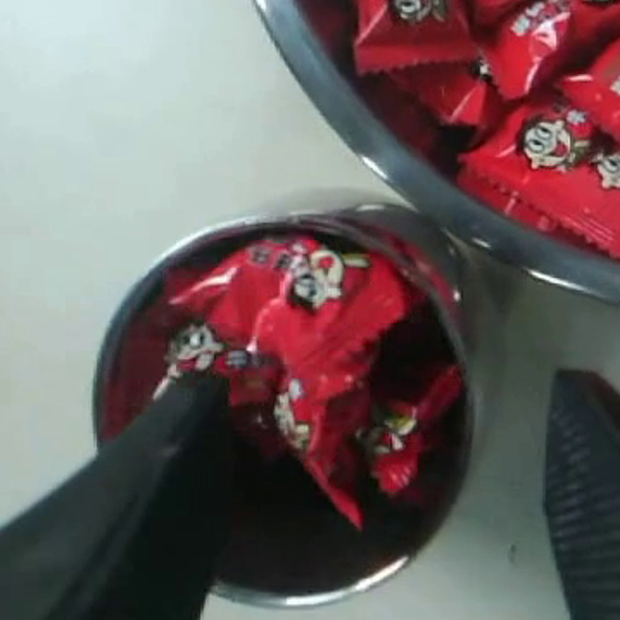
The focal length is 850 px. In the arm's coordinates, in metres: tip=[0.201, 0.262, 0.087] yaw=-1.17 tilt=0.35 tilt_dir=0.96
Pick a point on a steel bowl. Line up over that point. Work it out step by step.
Steel bowl: at (297, 33)
Spot straight below the gripper: (428, 362)
Error right in the image ≈ -0.034 m
Error up in the image ≈ 0.064 m
Image right, in the arm's axes = (cos(yaw), sin(yaw)) = (cos(-1.17), sin(-1.17)) = (0.390, -0.921)
Image up, in the arm's axes = (-sin(yaw), cos(yaw)) = (0.921, 0.390)
Move = error right * image right + error up * image up = -0.034 * (0.390, -0.921) + 0.064 * (0.921, 0.390) = (0.046, 0.056) m
Goal = tip + move = (0.201, 0.262) + (0.046, 0.056) = (0.247, 0.318) m
Length of the move = sqrt(0.046^2 + 0.056^2) = 0.072 m
Lined up to begin with (within 0.02 m)? 0.072 >= 0.02, so no
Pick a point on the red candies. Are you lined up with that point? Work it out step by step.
Red candies: at (588, 156)
Spot straight below the gripper: (428, 362)
Error right in the image ≈ 0.030 m
Error up in the image ≈ 0.040 m
Image right, in the arm's axes = (cos(yaw), sin(yaw)) = (cos(-1.17), sin(-1.17)) = (0.390, -0.921)
Image up, in the arm's axes = (-sin(yaw), cos(yaw)) = (0.921, 0.390)
Move = error right * image right + error up * image up = 0.030 * (0.390, -0.921) + 0.040 * (0.921, 0.390) = (0.049, -0.012) m
Goal = tip + move = (0.201, 0.262) + (0.049, -0.012) = (0.250, 0.250) m
Length of the move = sqrt(0.049^2 + (-0.012)^2) = 0.050 m
Lined up (within 0.02 m)? 0.050 >= 0.02, so no
